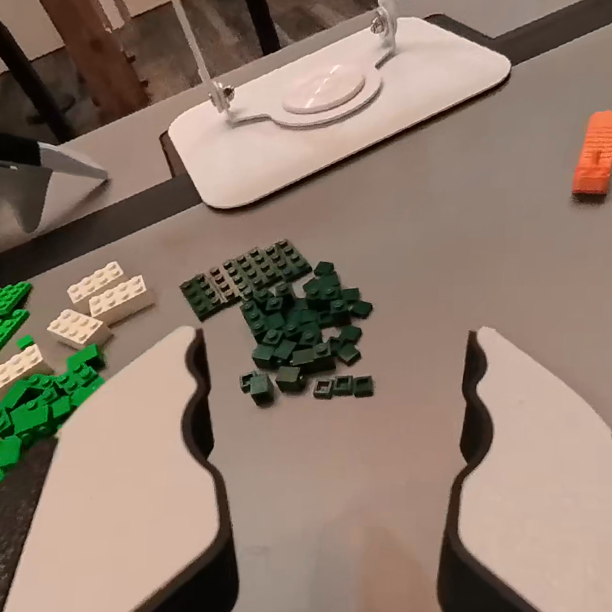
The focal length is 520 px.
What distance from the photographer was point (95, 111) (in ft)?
8.297

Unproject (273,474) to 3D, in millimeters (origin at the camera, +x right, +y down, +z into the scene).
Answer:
(-12, 68, 198)

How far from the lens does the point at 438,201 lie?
0.288 m

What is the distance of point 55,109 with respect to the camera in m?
1.785

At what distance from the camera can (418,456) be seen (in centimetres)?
18.6

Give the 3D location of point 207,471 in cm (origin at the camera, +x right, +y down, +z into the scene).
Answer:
(-1.5, 2.7, 8.1)

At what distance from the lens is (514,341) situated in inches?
8.25

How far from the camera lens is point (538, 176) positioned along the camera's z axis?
0.279m

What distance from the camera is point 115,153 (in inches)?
17.63

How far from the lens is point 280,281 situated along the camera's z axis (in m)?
0.278

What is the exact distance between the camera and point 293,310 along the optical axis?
25.7cm

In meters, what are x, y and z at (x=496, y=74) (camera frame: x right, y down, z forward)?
(0.128, -0.149, 0.356)
